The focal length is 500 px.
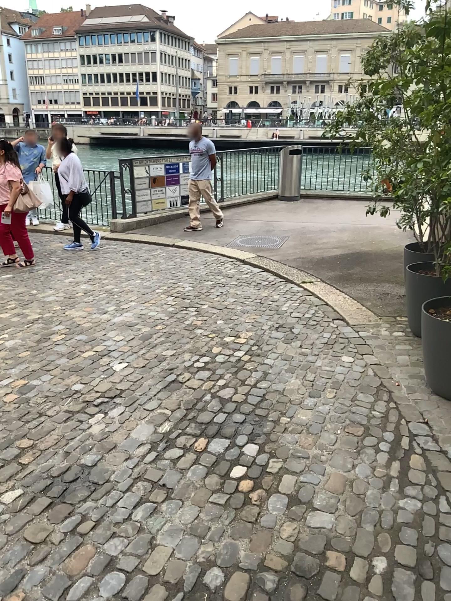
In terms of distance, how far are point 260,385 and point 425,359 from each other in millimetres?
1047

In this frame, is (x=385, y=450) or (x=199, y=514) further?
(x=385, y=450)

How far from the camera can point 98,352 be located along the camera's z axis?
3777 mm

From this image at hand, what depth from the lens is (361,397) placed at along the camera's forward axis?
10.4 ft

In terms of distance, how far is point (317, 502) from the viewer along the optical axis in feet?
7.28

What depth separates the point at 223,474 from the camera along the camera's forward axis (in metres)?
2.41

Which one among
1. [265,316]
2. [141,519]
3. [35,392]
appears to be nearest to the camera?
[141,519]

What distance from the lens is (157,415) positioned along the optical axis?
291 centimetres

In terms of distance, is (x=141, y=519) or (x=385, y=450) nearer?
(x=141, y=519)

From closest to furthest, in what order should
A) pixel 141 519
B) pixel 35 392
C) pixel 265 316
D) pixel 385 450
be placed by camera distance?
pixel 141 519 → pixel 385 450 → pixel 35 392 → pixel 265 316

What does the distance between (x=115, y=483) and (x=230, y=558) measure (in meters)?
0.69

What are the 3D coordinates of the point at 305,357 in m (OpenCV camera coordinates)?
(0.60, 0.47, 3.74)

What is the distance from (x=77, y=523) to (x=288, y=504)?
904mm

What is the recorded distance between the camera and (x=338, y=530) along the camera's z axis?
206 centimetres

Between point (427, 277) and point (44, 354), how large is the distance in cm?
306

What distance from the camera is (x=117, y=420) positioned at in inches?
112

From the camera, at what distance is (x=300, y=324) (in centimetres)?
439

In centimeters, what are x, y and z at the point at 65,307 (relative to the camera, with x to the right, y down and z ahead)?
(-152, 13, 477)

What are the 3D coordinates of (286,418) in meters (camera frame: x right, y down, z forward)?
(0.36, 0.72, 2.91)

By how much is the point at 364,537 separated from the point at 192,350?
2.05 m

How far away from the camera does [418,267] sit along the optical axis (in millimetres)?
4258

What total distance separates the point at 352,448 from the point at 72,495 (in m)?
1.41
